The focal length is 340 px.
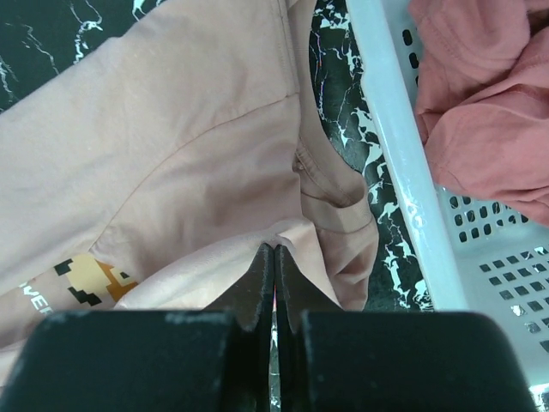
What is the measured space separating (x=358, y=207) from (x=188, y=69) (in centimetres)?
15.8

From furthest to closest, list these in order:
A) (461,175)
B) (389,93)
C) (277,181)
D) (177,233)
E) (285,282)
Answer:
(177,233) → (277,181) → (461,175) → (389,93) → (285,282)

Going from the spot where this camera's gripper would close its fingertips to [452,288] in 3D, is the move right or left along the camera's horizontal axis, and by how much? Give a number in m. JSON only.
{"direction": "right", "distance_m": 0.093}

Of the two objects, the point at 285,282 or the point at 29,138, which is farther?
the point at 29,138

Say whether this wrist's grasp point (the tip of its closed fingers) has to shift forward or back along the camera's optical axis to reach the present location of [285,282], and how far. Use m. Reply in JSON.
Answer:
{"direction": "back", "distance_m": 0.048}

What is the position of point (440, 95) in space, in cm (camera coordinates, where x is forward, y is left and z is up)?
(21.5, -10.5, 7.4)

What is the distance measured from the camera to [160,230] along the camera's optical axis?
28.5cm

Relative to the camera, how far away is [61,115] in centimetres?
25.9

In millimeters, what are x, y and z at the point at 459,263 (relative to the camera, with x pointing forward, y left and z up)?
(269, -146, -43)

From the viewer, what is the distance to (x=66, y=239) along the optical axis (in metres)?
0.293

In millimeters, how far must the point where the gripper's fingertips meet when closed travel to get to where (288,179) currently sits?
107

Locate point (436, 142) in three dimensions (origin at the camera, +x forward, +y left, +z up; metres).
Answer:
(0.210, -0.099, 0.042)

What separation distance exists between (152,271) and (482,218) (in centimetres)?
27.8

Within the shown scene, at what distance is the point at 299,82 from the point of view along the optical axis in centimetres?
24.4

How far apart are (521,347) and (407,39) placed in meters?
0.211

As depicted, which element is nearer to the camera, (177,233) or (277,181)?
(277,181)

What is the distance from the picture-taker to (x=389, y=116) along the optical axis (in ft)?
0.484

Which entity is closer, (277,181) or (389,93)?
(389,93)

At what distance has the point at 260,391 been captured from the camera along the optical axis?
0.211 feet

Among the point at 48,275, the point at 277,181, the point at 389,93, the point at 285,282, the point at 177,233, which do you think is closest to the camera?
the point at 285,282

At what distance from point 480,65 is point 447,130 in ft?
0.126

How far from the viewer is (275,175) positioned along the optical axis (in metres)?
0.247

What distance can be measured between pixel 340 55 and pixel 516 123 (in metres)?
0.124

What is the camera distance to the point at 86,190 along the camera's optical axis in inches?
11.02

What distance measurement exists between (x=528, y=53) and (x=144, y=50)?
0.787 feet

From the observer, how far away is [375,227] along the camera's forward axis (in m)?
0.264

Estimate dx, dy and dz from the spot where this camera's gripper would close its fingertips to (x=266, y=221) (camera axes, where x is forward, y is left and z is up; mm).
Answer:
(105, 7, 10)
